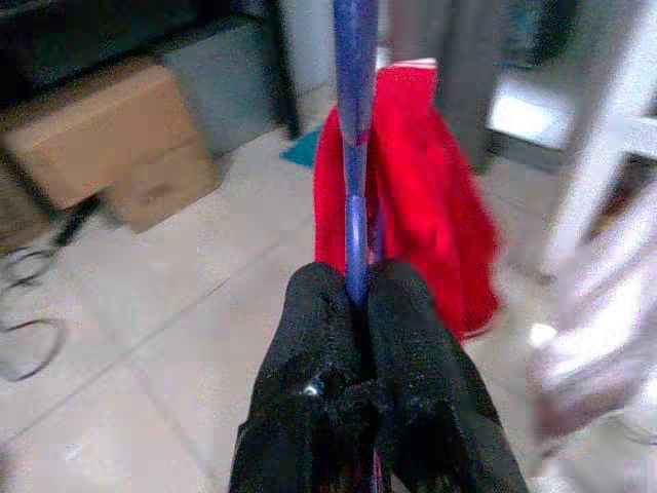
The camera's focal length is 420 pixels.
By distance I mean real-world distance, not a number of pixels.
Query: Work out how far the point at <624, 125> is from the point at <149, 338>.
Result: 111.6 centimeters.
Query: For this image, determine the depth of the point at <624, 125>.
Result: 72.1 centimeters.
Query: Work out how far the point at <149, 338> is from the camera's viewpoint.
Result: 104.2 centimeters.
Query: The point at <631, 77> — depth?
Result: 67.2 centimeters.
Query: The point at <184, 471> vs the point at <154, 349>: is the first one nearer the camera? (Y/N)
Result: Y.
